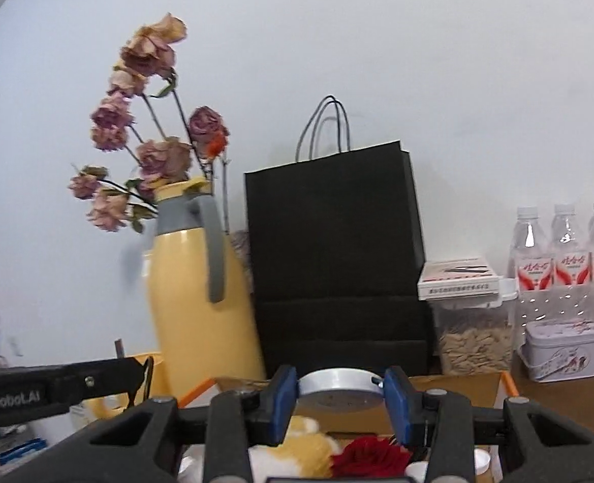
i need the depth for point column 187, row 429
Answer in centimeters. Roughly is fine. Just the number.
9
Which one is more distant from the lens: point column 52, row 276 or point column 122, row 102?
point column 52, row 276
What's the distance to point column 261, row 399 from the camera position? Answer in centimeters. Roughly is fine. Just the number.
10
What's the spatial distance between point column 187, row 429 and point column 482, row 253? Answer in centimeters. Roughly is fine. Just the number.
55
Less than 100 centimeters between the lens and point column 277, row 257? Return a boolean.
true
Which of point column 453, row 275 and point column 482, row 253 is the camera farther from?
point column 482, row 253
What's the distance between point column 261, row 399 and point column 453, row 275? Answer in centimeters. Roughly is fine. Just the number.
39
